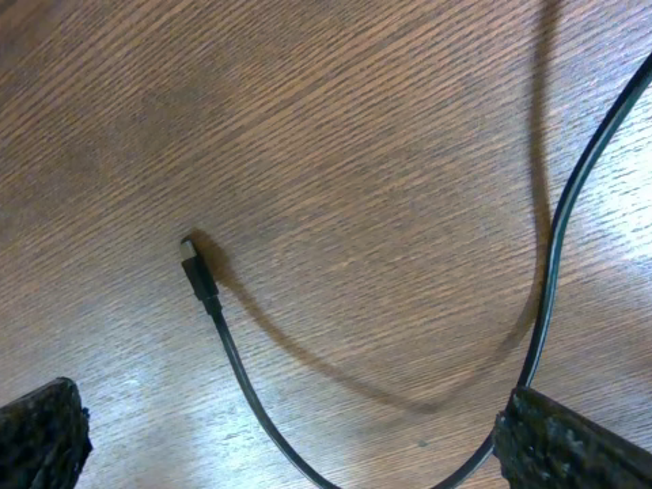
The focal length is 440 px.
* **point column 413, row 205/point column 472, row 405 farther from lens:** point column 472, row 405
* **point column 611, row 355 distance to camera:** 18.2 cm
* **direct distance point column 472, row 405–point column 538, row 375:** 3.1 cm
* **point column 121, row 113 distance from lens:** 16.1 cm
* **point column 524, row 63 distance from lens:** 14.3 cm
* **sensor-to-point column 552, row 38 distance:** 14.0 cm
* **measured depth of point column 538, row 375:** 18.9 cm
